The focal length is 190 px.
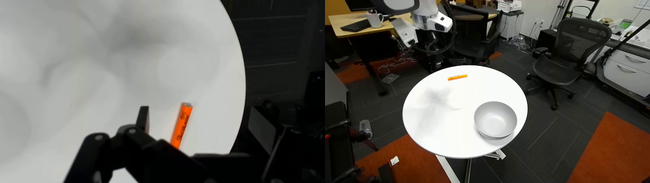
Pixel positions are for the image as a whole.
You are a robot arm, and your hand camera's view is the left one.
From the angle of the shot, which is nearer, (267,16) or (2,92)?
(2,92)

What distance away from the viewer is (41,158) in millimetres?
322

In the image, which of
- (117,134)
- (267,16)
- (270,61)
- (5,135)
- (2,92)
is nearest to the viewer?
(117,134)

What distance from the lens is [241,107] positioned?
14.20 inches

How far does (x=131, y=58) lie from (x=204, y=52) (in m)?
0.120

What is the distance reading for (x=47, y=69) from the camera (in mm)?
273

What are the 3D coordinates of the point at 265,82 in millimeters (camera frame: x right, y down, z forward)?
(708, -67, 1300)

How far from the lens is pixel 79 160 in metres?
0.090

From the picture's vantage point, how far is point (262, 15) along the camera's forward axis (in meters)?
1.101

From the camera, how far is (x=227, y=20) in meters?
0.297

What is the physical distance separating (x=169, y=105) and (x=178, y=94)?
0.084 ft

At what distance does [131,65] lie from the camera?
294mm

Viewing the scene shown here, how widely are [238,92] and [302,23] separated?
3.910 ft

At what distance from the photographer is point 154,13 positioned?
0.903 ft

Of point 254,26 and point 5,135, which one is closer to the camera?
point 5,135

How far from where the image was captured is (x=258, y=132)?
0.472 ft

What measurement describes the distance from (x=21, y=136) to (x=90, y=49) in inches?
7.22

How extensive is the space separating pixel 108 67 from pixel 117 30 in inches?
2.21

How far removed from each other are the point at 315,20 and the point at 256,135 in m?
1.456

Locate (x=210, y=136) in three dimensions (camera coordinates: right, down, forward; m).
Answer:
(0.092, 0.089, 0.373)

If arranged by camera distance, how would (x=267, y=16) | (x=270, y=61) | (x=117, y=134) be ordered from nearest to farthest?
1. (x=117, y=134)
2. (x=267, y=16)
3. (x=270, y=61)

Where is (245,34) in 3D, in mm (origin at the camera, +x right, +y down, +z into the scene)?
(491, -352, 1123)
